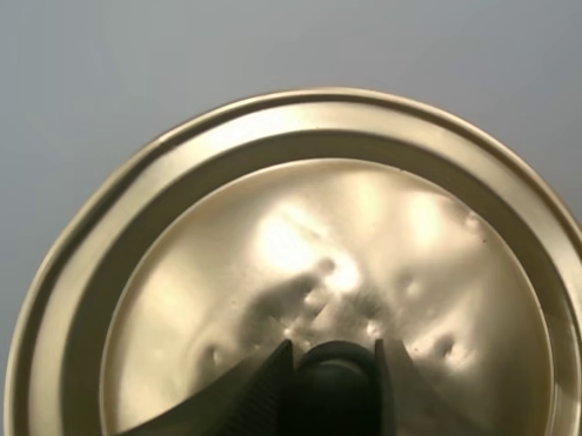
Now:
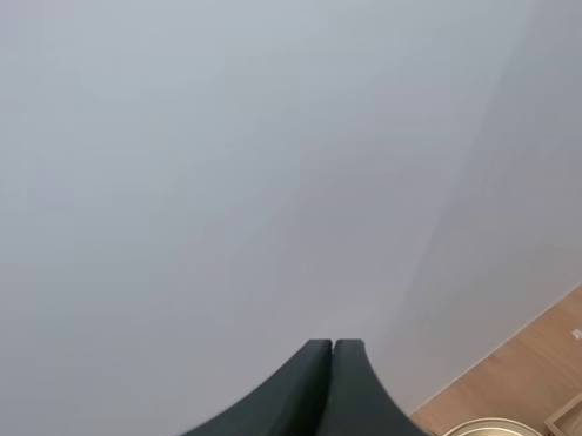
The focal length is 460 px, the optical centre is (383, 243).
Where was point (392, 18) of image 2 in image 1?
[580, 64]
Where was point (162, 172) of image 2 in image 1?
hidden
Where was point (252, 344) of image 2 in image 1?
hidden
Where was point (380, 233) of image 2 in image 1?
hidden
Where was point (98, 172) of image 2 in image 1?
hidden
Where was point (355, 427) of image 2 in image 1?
on the gripper
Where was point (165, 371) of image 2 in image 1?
out of view
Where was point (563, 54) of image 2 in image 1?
out of view
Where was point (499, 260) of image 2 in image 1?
out of view
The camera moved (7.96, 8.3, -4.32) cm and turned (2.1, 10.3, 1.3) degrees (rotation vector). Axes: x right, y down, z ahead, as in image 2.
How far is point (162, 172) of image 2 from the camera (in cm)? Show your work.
Same point in image 1: hidden, so can't triangulate
Estimated depth ≈ 40.8 cm
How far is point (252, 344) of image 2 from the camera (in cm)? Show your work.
Same point in image 1: hidden, so can't triangulate
Estimated depth ≈ 51.2 cm
